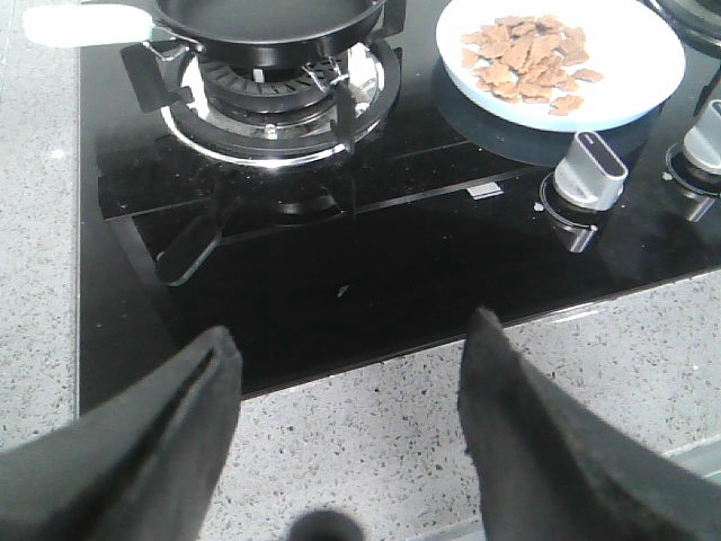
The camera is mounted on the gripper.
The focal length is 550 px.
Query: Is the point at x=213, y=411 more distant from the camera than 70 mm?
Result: Yes
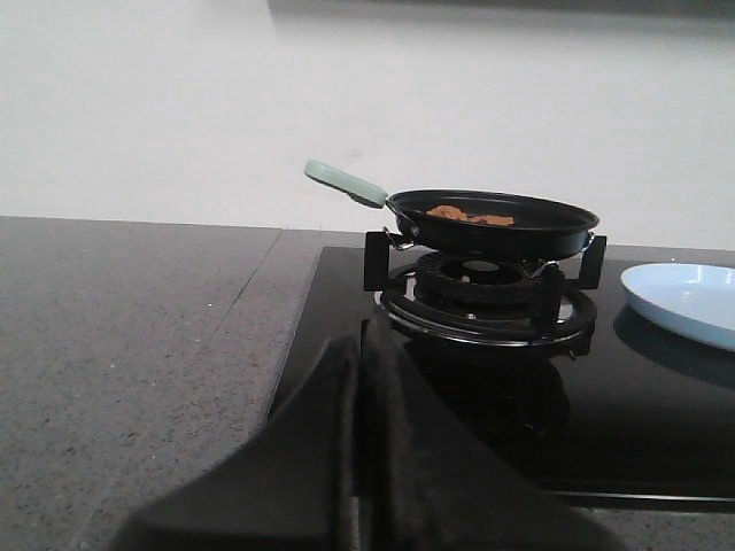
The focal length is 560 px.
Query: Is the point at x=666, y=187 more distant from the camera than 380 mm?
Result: Yes
